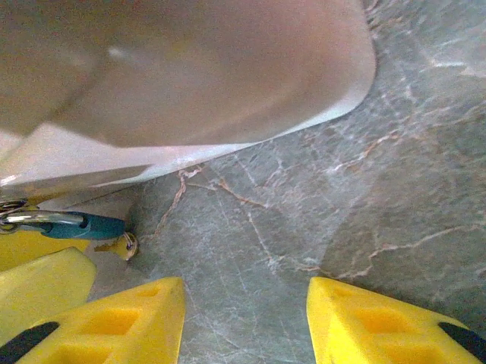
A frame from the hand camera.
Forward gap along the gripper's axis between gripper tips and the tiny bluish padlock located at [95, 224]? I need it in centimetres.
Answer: 5.0 centimetres
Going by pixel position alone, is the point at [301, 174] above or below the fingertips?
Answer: above
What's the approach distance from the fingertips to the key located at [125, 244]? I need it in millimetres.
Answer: 56 millimetres
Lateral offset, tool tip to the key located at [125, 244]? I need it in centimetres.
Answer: 6.4 centimetres left
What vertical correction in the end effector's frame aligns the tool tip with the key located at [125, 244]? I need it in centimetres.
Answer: 2.6 centimetres down
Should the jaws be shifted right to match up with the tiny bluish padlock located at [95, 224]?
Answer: no
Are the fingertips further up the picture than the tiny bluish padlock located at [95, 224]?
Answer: no
